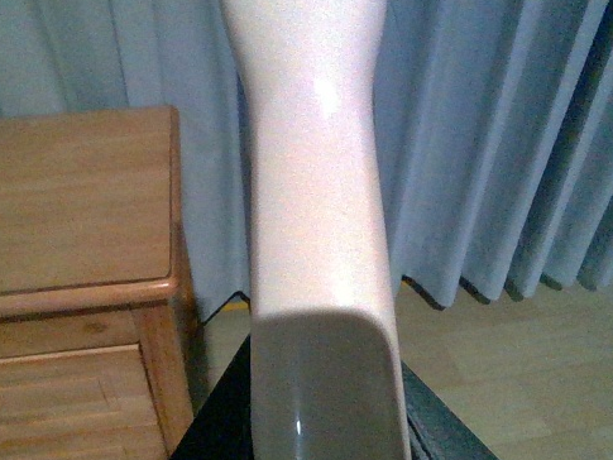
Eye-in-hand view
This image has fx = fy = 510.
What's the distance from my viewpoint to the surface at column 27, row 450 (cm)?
59.0
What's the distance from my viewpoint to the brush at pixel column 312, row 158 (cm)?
8.5
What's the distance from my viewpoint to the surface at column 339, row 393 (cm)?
7.1
